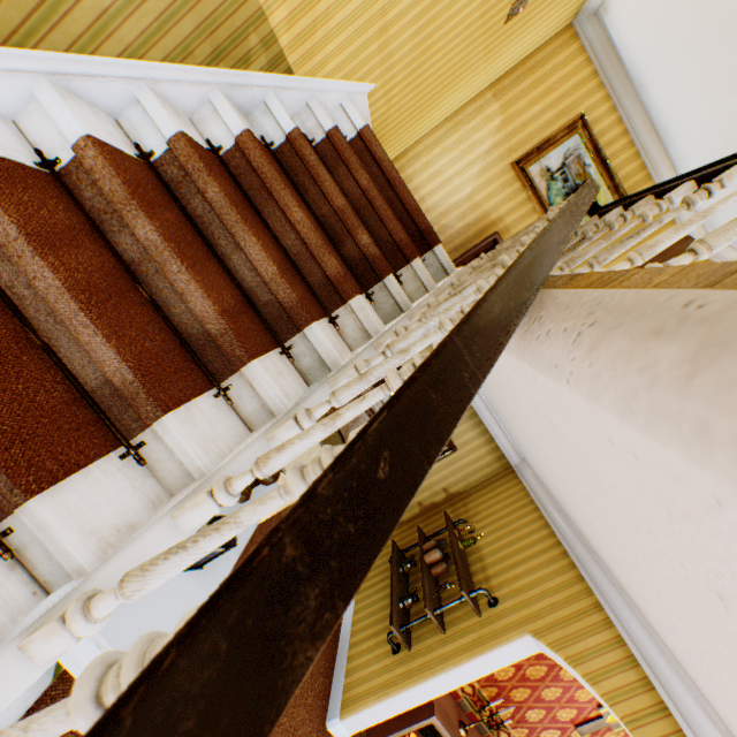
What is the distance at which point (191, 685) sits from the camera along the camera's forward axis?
0.33 metres

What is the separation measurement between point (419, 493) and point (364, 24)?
5.59 metres

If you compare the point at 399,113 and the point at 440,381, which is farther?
the point at 399,113

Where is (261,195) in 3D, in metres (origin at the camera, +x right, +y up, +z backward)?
(-0.61, 0.99, -2.11)

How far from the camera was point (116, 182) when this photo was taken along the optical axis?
1.46 metres

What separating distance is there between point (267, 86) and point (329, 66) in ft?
1.63

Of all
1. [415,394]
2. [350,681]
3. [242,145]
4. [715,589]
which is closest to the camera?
[415,394]

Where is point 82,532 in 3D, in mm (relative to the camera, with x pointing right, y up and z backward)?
(-837, -480, -1078)

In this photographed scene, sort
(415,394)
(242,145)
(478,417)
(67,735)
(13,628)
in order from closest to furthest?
(415,394), (13,628), (242,145), (67,735), (478,417)

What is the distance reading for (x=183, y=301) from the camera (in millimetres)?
1581

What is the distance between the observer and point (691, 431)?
1.55 ft

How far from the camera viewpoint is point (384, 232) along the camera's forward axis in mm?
2738

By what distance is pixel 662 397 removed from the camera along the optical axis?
20.5 inches

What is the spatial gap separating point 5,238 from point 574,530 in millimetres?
4764

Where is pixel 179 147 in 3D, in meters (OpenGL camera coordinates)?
(-0.89, 1.03, -1.73)

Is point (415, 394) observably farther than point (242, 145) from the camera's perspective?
No

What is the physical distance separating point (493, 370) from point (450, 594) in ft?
11.3

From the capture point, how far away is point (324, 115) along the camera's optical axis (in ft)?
8.45

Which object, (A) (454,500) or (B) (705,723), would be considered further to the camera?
(A) (454,500)

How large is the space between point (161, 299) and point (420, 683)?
163 inches

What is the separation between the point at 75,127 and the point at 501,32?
394cm

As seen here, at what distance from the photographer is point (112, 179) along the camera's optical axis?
1.45 meters

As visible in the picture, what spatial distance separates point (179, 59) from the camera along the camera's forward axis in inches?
67.1
